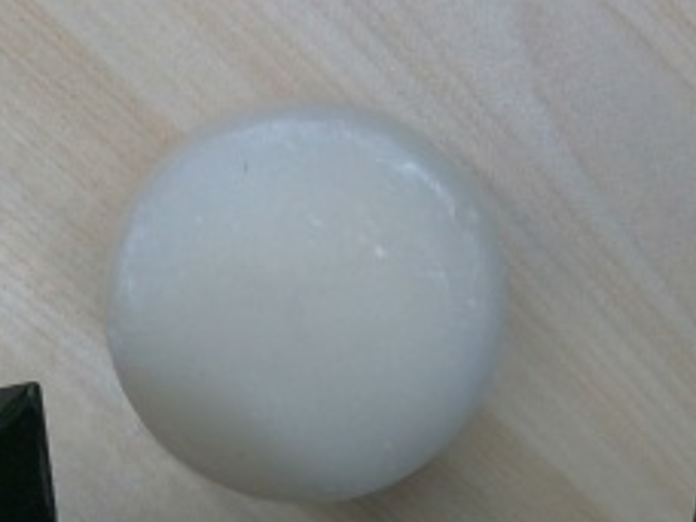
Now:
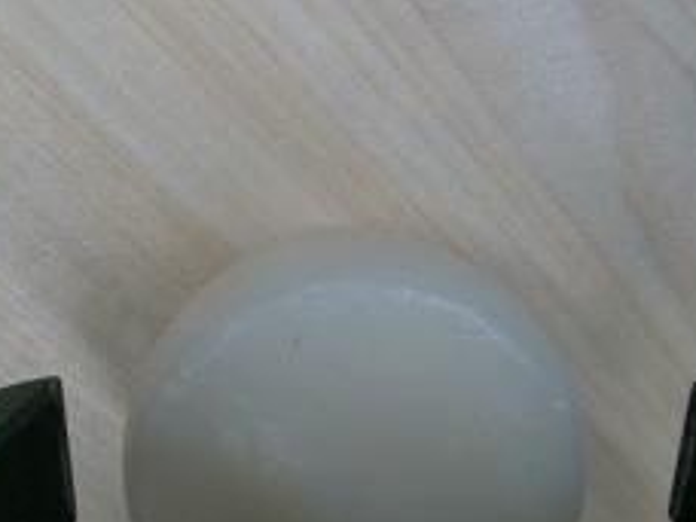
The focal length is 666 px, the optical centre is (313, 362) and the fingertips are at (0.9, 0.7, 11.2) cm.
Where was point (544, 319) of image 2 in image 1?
[473, 196]
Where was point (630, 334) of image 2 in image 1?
[554, 216]
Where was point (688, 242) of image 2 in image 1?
[596, 131]
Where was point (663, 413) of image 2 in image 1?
[592, 291]
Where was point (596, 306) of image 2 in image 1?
[522, 193]
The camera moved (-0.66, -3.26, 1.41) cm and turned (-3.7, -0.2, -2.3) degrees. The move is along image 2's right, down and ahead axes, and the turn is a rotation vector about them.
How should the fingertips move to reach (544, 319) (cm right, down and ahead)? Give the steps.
Match in image 1: (473, 196)
Lens distortion: small
Without the rotation = (473, 196) rotated by (3.7, 0.2, 2.3) degrees = (486, 156)
Shift in y = 156 - 319 = -163 px
Pixels from centre = 156 - 362 = -206 px
Depth = (focal length * move down - pixels from centre * move ahead) / shift = (666 * (-3.26) - (-206) * 1.41) / (-163) = (-2171.16 - (-290.46)) / (-163) = -1880.7 / (-163) = 11.5 cm
Right of the camera = (x - centre x) * depth / focal length = (544 - 313) * 11.5 / 666 = 4.0 cm
Down from the camera = (y - centre y) * depth / focal length = (319 - 362) * 11.5 / 666 = -0.7 cm
Offset = (right, down, depth) - fingertips = (4.0, -0.7, 11.5) - (0.9, 0.7, 11.2) = (3.1, -1.4, 0.3) cm
Between the fingers? maybe
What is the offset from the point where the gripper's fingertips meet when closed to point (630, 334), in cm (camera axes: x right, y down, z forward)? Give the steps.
Match in image 1: (554, 216)
Lens distortion: small
Without the rotation = (554, 216) rotated by (3.7, 0.2, 2.3) degrees = (567, 180)
Shift in y = 180 - 334 = -154 px
Pixels from centre = 180 - 362 = -182 px
Depth = (focal length * move down - pixels from centre * move ahead) / shift = (666 * (-3.26) - (-182) * 1.41) / (-154) = (-2171.16 - (-256.62)) / (-154) = -1914.54 / (-154) = 12.4 cm
Right of the camera = (x - centre x) * depth / focal length = (630 - 313) * 12.4 / 666 = 5.9 cm
Down from the camera = (y - centre y) * depth / focal length = (334 - 362) * 12.4 / 666 = -0.5 cm
Offset = (right, down, depth) - fingertips = (5.9, -0.5, 12.4) - (0.9, 0.7, 11.2) = (5.0, -1.2, 1.2) cm
Between the fingers? no
